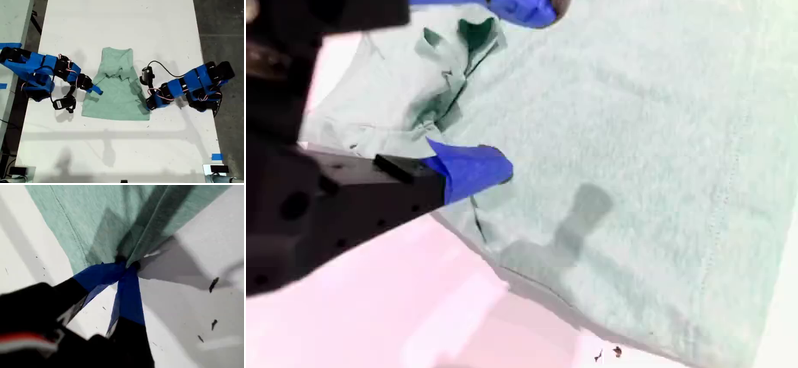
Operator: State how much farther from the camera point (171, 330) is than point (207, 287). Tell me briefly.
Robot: 3.6 centimetres, approximately.
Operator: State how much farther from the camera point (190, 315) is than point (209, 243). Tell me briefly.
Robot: 3.2 centimetres, approximately.
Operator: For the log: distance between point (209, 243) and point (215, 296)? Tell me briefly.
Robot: It comes to 3.6 centimetres.
